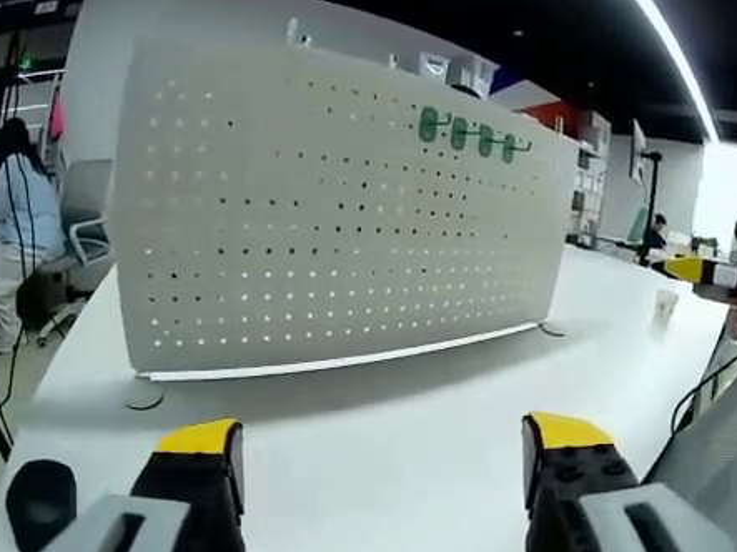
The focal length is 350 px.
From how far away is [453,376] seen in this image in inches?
17.75

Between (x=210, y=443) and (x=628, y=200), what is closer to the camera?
(x=210, y=443)

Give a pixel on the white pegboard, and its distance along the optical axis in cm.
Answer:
(325, 218), 38.1 cm

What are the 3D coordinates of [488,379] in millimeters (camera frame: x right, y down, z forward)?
(162, 144, 448)

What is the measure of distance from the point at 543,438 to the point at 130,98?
0.388m

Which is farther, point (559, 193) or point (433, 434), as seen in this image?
point (559, 193)

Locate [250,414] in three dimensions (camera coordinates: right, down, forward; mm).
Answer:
(-123, 145, 332)

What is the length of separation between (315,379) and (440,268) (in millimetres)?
223

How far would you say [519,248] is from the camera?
0.550 m

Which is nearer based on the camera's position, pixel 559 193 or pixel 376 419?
pixel 376 419

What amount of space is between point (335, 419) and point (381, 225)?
8.98 inches

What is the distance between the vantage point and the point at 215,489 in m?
0.070

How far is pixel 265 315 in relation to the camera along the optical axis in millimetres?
383

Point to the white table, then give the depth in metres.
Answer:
(393, 451), 0.308 metres

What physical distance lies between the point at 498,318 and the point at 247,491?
18.96 inches

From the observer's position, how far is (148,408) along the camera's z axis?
29.8cm

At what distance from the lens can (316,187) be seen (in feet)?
1.197

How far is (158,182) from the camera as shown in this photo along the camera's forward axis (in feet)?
0.946

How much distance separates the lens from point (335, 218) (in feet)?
1.267
